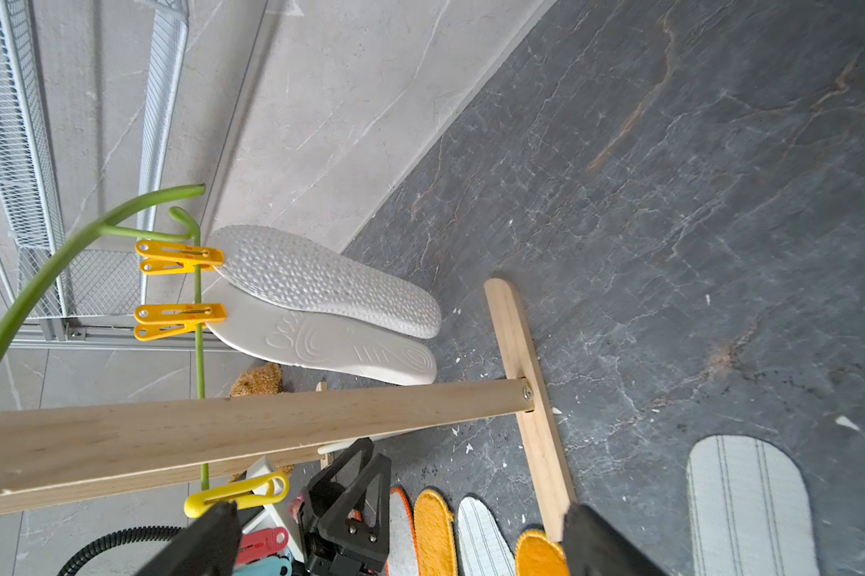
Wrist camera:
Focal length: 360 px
In this photo, which way must the white insole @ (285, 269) travel vertically to reach the yellow clip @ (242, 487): up or down? Return JSON.
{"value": "down"}
Relative to the gripper, is the white insole on the right? Return JSON.
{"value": false}
which way from the yellow clip is the gripper in the image, left or right? Return JSON.
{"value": "right"}
